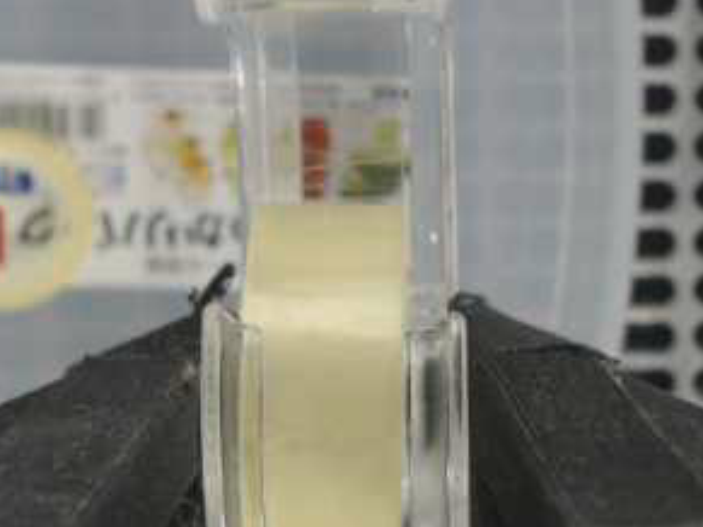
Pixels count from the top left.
Next, the distance between the spot at column 566, row 300 and the spot at column 556, row 204. Give it in mm. No need to be exact. 24 mm.
Distance of the spot at column 566, row 300 from the lens, in mm? No need to be exact. 384 mm.
The spot at column 607, row 180 is how far from the spot at column 78, row 264, in mm? No need to be exact. 131 mm.
More than 200 mm between the camera and the spot at column 696, row 189? Yes.
the depth at the spot at column 78, row 264, in mm? No need to be exact. 372 mm.
Guess how far the spot at column 655, row 20 is from the lens. Give it in mm. No need to be exact. 454 mm.
Measure the spot at column 655, row 20 to the spot at column 3, row 371, straight line. Give it in mm. No need to be exact. 214 mm.
